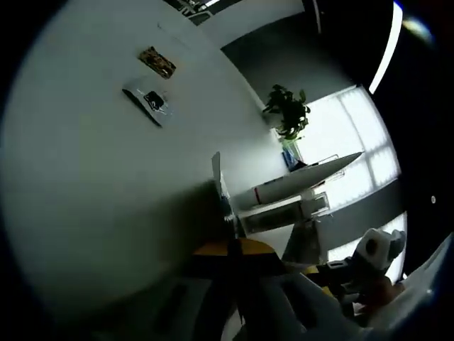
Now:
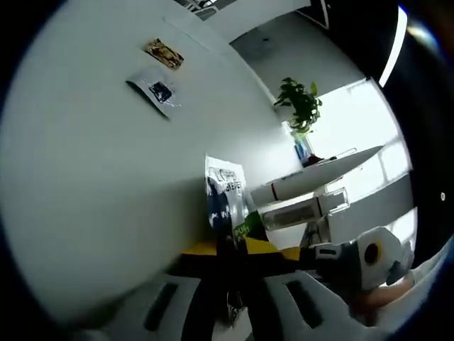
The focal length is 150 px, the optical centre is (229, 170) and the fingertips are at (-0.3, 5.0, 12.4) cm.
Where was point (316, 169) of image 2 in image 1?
[297, 174]
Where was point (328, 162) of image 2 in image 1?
[310, 167]
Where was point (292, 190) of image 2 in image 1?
[274, 195]
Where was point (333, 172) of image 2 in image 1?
[312, 176]
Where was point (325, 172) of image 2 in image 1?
[305, 176]
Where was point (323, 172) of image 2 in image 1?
[304, 177]
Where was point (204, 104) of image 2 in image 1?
[194, 112]
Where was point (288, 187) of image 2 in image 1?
[270, 191]
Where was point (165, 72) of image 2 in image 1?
[158, 81]
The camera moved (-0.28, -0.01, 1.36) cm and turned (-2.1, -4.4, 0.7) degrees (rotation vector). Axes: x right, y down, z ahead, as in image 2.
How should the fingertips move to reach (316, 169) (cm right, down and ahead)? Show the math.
In image 1: (297, 174)
Lens distortion: too large to triangulate
Depth by eye ~ 15.6 cm
Right of the camera ~ 10.1 cm
Down from the camera ~ -0.1 cm
Offset = (right, down, depth) - fingertips = (10.1, -0.1, 15.6) - (-0.3, 5.0, 12.4) = (10.4, -5.1, 3.2) cm
Between the fingers? no
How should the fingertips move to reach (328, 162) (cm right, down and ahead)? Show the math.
In image 1: (310, 167)
Lens distortion: too large to triangulate
Depth by eye ~ 14.8 cm
Right of the camera ~ 11.6 cm
Down from the camera ~ -0.9 cm
Offset = (right, down, depth) - fingertips = (11.6, -0.9, 14.8) - (-0.3, 5.0, 12.4) = (11.9, -5.9, 2.4) cm
Between the fingers? no
